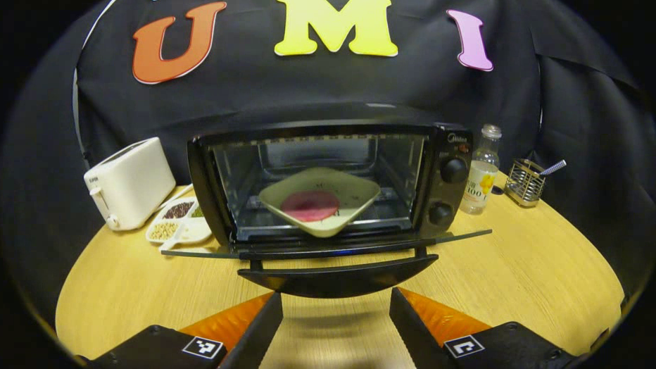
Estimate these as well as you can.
- Judge whether the surface at [295, 262] lies more than 10cm away from the camera.
- yes
- Checking: how far is the surface at [196, 158] from my camera right now?
- 20.4cm
- What is the distance between the camera and the surface at [473, 221]?
- 32.5cm
- Range to the surface at [209, 325]?
- 8.3cm
- In terms of distance to the camera, which is greater: the surface at [483, 218] or the surface at [369, 261]?
- the surface at [483, 218]
- Work out how far the surface at [196, 158] is from the surface at [369, 261].
- 24.7cm
- Please report the distance between the lens and the surface at [409, 160].
- 26.5cm
